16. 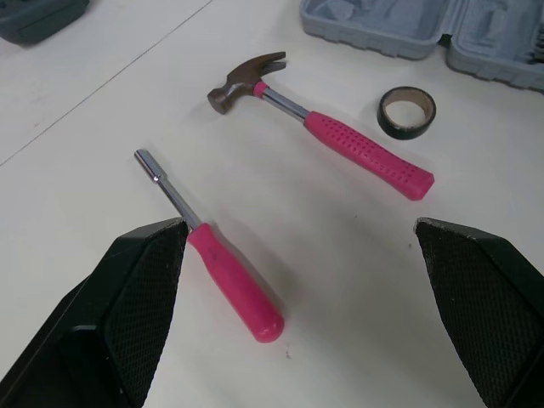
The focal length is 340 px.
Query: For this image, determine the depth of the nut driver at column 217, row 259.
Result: Depth: 21.1 cm.
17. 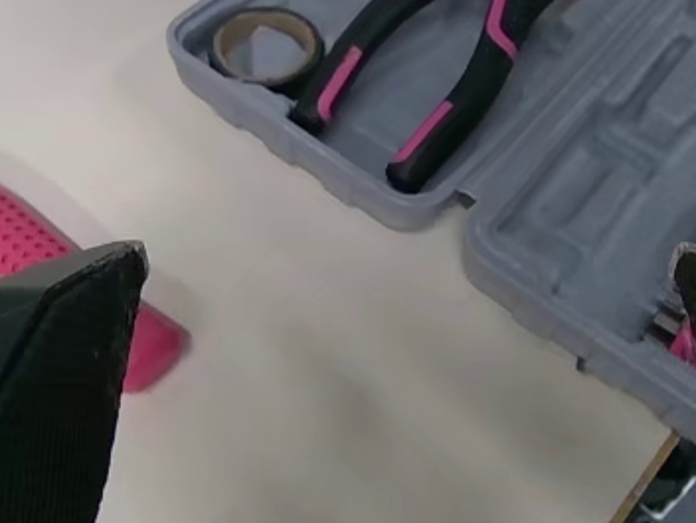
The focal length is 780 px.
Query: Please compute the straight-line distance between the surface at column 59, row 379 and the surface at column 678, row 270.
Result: 7.8 cm or so.
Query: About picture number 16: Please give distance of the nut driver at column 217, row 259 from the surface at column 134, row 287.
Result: roughly 14.8 cm
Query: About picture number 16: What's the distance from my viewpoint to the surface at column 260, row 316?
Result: 19.1 cm from the camera.
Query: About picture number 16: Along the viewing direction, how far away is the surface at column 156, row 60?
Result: Roughly 31.5 cm from the viewpoint.
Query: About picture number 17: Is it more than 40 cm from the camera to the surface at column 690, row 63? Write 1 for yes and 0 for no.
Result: 0
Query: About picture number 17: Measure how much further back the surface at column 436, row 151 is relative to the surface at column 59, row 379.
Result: 17.4 cm farther.
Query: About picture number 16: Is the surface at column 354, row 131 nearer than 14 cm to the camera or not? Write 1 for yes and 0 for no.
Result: 0
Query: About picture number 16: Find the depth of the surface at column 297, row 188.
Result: It's about 24.4 cm away.
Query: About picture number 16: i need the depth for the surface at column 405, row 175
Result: Looks like 22.3 cm.
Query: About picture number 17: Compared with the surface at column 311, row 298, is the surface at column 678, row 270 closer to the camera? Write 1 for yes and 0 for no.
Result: 1
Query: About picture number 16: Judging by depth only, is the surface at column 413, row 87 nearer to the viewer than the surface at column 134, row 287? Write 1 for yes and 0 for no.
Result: 0
